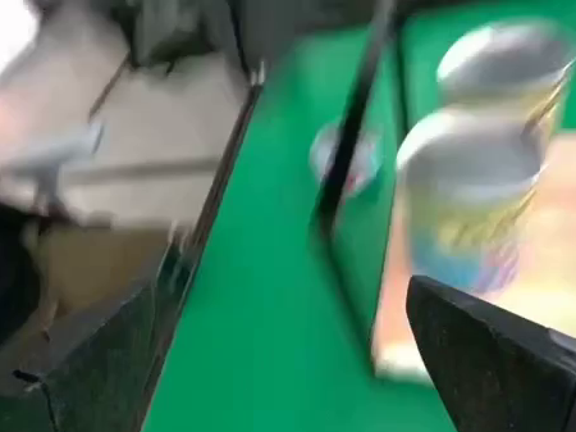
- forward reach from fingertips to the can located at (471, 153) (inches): 4.6
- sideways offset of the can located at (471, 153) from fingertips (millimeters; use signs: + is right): 102
